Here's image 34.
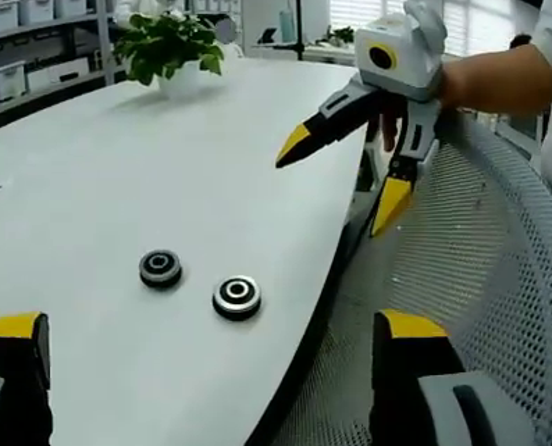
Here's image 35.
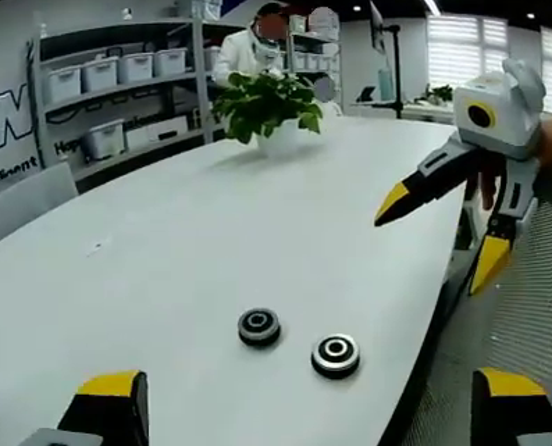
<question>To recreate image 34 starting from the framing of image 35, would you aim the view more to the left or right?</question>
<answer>right</answer>
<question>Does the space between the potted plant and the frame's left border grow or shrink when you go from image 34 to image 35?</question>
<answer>grow</answer>
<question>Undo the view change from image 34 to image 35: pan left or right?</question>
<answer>right</answer>
